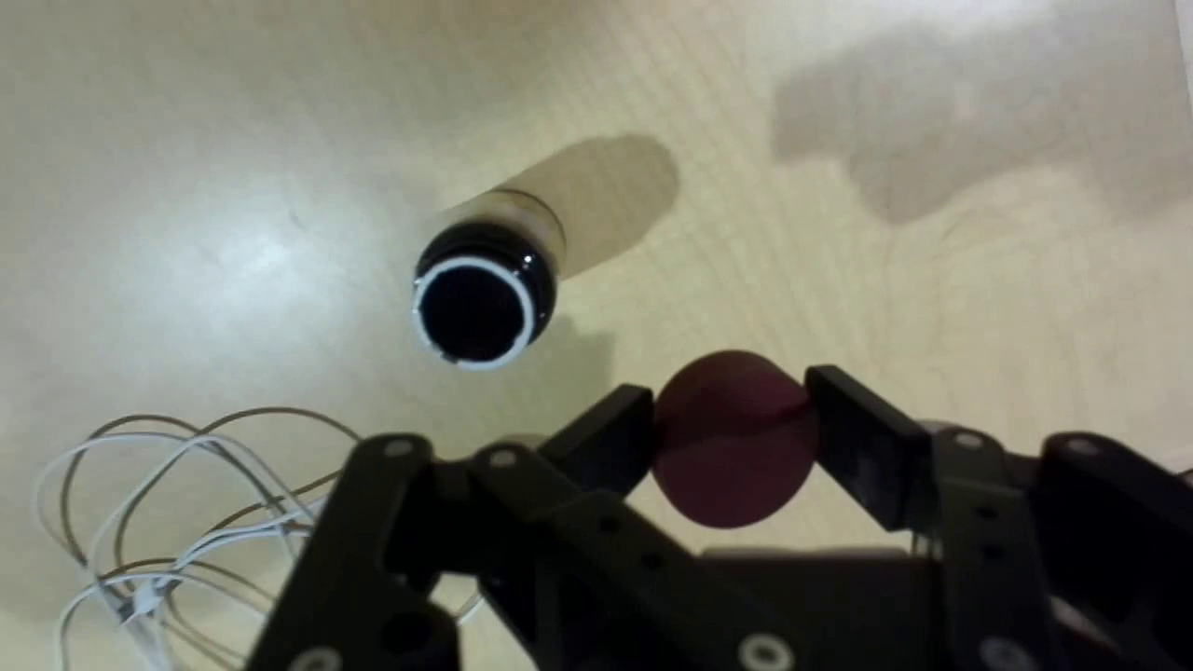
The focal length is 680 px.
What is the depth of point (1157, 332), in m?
0.294
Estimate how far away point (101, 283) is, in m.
0.297
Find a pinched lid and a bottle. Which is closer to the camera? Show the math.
Pinched lid: at (733, 466), depth ≈ 15.9 cm
Bottle: at (511, 247), depth ≈ 21.3 cm
Comparison: 15.9 < 21.3
Closer: pinched lid
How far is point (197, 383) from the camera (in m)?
0.314
